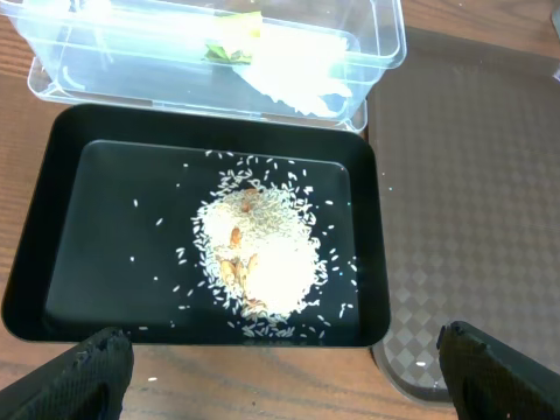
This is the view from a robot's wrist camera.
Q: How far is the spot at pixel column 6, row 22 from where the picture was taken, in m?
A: 0.376 m
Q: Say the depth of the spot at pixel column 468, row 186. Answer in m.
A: 0.394 m
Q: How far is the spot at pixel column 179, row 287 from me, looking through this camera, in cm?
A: 30.5 cm
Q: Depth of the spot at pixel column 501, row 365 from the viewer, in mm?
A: 69 mm
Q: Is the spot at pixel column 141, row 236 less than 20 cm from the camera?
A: no
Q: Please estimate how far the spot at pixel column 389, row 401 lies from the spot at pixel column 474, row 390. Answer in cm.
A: 25.9 cm
